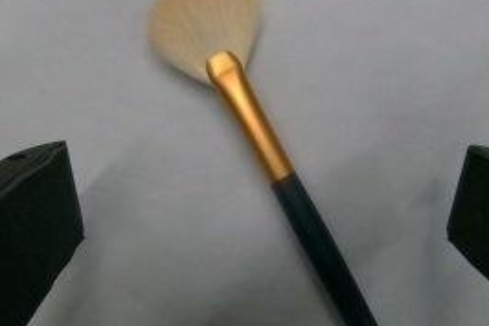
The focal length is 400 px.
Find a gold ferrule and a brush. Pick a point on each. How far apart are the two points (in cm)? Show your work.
Gold ferrule: at (225, 67), depth ≈ 10.2 cm
Brush: at (206, 13), depth ≈ 10.7 cm
Offset in the image plane ≈ 1.7 cm
Depth offset = 10.7 − 10.2 = 0.5 cm
Total distance = √(offset in the image plane² + depth offset²) = √(1.7² + 0.5²) = 1.8 cm
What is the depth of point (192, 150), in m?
0.108
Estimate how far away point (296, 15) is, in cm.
10.9
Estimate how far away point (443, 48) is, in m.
0.108
